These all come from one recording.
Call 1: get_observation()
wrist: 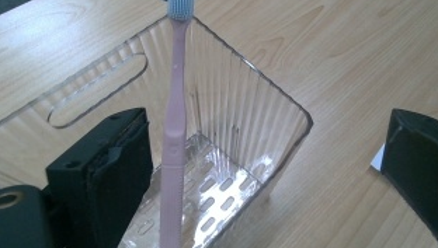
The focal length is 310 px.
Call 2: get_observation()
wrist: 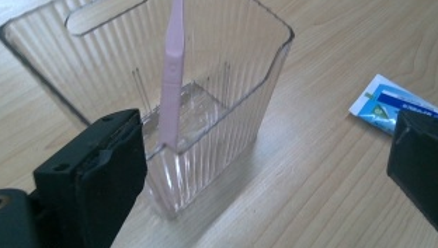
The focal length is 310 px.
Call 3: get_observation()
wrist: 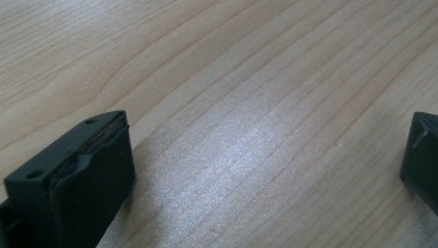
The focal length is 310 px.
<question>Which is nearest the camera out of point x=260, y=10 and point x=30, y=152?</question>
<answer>Going with point x=30, y=152.</answer>
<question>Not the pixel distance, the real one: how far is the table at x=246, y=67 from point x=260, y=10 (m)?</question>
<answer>0.030 meters or so.</answer>
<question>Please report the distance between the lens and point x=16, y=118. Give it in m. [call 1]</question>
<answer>0.129 meters from the camera.</answer>
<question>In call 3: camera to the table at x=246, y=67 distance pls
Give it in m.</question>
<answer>The depth is 0.119 meters.</answer>
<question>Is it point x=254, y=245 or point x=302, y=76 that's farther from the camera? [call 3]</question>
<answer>Farther: point x=302, y=76</answer>
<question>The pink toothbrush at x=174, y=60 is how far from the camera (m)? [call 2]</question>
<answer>0.188 meters from the camera.</answer>
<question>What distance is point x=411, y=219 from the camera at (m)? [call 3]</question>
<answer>Its depth is about 0.092 meters.</answer>
